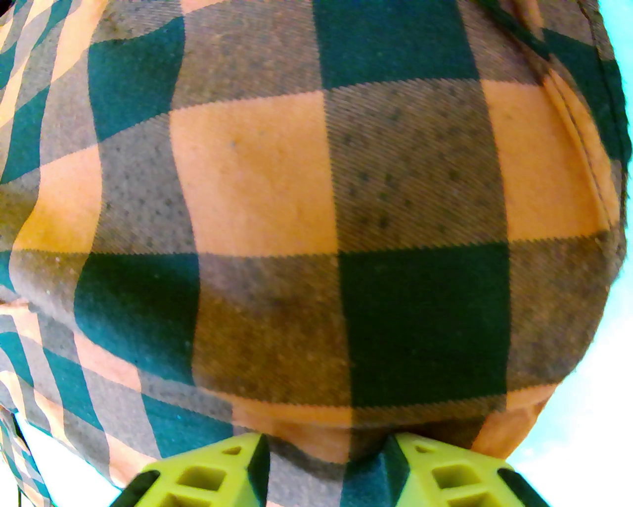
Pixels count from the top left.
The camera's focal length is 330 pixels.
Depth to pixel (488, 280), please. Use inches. About 2.8 inches.
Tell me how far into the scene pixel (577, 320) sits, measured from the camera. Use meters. About 0.066 meters.
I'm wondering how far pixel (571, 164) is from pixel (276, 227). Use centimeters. About 7.8 centimeters.
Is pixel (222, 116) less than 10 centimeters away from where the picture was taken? Yes.
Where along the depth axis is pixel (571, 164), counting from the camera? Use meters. About 0.061 meters.
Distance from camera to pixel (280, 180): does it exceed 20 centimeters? No.
